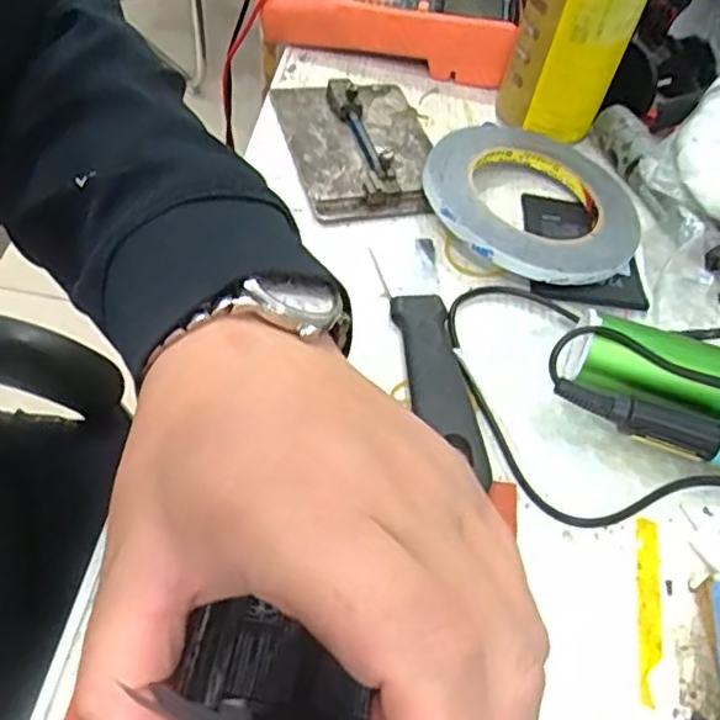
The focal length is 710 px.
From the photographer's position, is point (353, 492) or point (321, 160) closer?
point (353, 492)

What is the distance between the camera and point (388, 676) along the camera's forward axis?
135mm

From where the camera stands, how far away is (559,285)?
367 millimetres

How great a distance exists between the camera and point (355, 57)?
500mm

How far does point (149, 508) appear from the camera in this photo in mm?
181

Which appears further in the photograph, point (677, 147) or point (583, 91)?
point (583, 91)

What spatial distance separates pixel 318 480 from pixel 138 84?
20.6 centimetres

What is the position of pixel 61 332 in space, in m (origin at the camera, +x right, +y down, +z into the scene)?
(-0.199, -0.018, 0.471)

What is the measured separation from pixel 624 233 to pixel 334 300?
0.233m

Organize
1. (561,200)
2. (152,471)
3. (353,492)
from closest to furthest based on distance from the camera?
(353,492) < (152,471) < (561,200)

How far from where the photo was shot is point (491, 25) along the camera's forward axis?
0.455 m

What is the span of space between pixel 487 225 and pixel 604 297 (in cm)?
7.2

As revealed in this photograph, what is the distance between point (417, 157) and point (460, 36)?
94 millimetres

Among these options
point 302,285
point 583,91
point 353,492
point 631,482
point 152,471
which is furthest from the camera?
point 583,91

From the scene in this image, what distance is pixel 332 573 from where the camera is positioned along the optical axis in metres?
0.144

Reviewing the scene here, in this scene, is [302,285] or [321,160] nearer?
[302,285]

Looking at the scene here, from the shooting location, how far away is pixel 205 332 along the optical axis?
211mm

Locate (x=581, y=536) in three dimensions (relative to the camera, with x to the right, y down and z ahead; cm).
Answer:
(9.1, 7.3, 29.2)

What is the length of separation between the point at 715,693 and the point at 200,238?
0.809 feet

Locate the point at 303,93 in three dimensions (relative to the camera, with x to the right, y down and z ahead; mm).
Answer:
(-37, -174, 462)

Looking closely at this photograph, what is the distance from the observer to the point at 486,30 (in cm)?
45.7

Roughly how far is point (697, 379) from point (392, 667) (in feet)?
0.756

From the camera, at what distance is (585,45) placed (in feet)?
1.374
